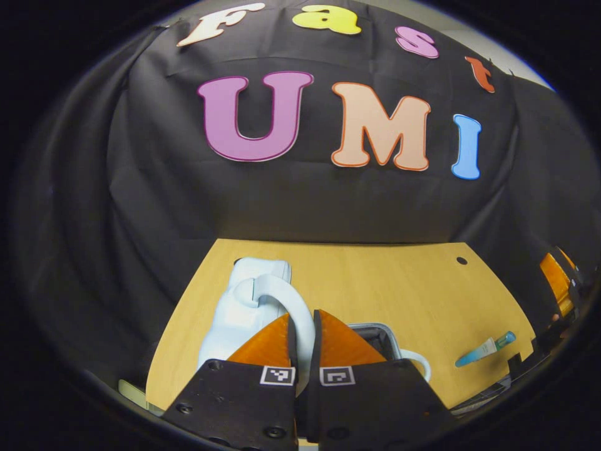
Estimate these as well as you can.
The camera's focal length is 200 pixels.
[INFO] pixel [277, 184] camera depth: 57.0 cm.
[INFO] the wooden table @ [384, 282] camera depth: 53.7 cm.
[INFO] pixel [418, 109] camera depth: 43.4 cm.
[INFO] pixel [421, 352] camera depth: 31.0 cm.
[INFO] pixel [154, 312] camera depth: 62.8 cm.
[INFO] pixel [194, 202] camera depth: 59.9 cm.
